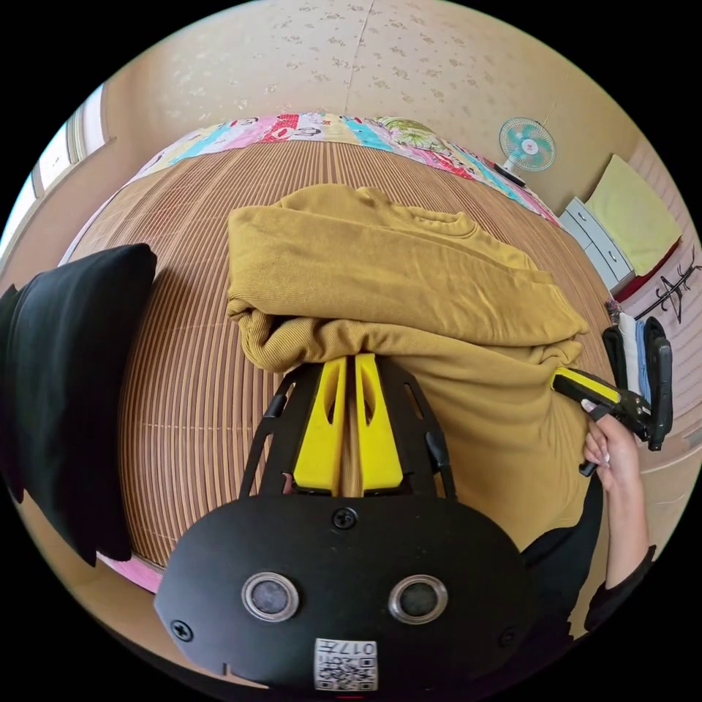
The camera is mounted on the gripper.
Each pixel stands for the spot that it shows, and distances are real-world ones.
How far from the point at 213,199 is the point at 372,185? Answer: 35.8 cm.
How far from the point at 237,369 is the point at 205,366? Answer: 3.9 cm.
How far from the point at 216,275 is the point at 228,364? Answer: 13.4 cm.
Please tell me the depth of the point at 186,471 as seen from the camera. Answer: 14.3 cm.
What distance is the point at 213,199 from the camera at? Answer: 28.9 cm.
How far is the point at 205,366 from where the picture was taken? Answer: 18.4 cm.
